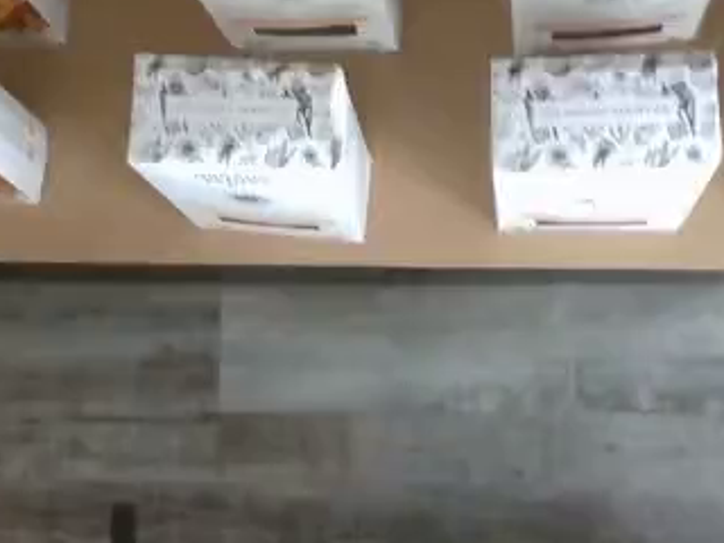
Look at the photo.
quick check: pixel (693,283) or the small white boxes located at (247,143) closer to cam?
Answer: the small white boxes located at (247,143)
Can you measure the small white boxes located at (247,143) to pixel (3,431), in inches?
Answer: 15.0 inches
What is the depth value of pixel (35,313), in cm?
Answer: 104.5 centimeters
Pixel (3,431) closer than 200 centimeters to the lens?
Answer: yes
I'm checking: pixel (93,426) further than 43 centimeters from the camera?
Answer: yes
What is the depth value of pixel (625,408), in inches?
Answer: 38.6 inches
